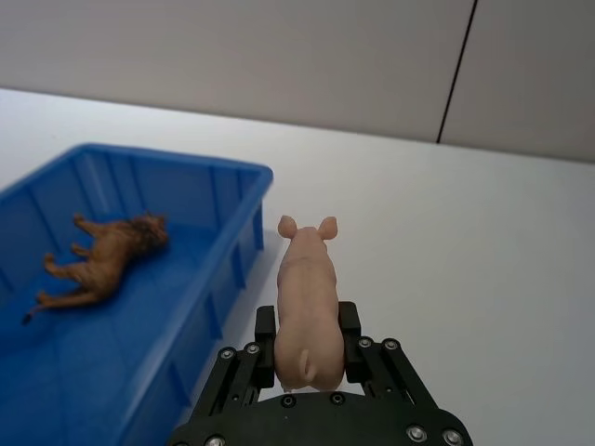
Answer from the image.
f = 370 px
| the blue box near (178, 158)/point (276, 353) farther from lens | the blue box near (178, 158) |
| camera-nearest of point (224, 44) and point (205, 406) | point (205, 406) |
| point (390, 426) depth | 0.10 metres |
